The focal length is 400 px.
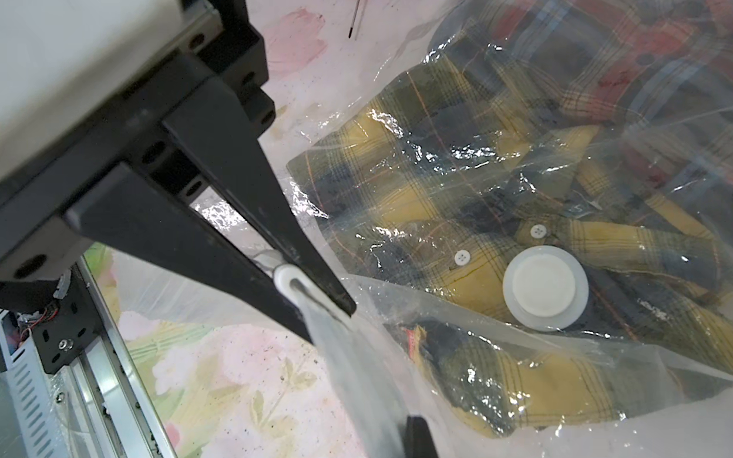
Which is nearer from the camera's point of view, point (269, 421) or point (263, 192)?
point (263, 192)

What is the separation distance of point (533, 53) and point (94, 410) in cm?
54.0

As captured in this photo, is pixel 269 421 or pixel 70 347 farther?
pixel 70 347

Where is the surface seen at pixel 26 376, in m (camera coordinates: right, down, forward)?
(-0.382, 0.155, 0.480)

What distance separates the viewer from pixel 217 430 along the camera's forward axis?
1.247 ft

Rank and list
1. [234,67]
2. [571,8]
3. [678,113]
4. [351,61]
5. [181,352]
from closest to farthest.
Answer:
[234,67], [678,113], [571,8], [181,352], [351,61]

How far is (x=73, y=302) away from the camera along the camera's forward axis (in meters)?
0.49

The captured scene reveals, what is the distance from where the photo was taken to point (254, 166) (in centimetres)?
11.8

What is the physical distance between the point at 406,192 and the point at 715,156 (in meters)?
0.22

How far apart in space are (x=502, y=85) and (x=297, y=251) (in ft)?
0.92

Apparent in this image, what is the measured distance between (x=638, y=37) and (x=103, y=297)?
60.6 cm

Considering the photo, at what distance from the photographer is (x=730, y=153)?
9.80 inches

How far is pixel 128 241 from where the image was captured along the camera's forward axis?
0.352 ft

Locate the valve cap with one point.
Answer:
[546, 287]

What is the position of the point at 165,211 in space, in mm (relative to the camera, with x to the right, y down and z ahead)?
(-53, -5, 110)

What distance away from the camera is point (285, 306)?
123 millimetres

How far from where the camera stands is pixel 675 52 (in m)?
0.29

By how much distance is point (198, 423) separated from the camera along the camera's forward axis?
38.9 centimetres
